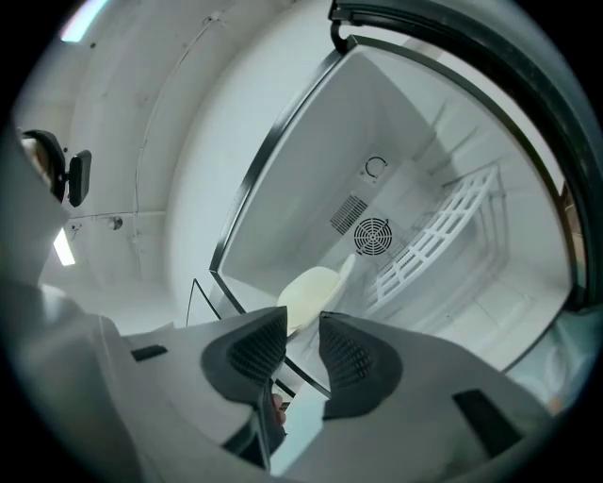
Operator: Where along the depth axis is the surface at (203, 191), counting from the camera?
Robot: 1.010 metres.
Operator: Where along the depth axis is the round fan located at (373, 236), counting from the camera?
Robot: 0.282 metres.
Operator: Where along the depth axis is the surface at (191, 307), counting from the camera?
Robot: 1.151 metres.
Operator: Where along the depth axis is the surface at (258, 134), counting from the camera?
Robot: 0.700 metres.
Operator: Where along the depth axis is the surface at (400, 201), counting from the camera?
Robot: 0.249 metres.
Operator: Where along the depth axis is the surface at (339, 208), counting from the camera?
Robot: 0.310 metres.
